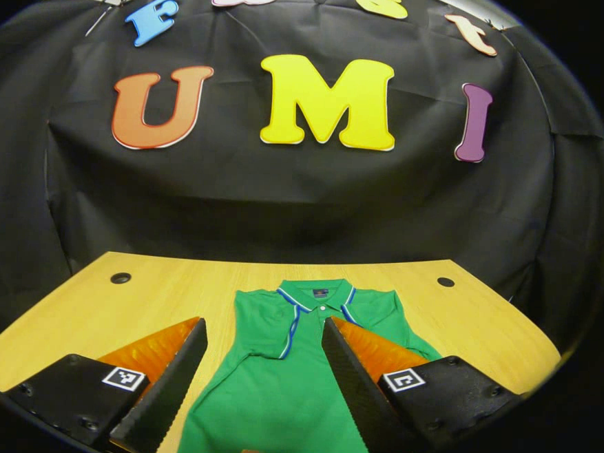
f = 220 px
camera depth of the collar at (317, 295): 435 mm
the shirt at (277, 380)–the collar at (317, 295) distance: 234 mm
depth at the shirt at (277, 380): 218 mm
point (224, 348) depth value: 266 mm
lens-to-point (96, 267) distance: 399 mm
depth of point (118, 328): 238 mm
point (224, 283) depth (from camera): 445 mm
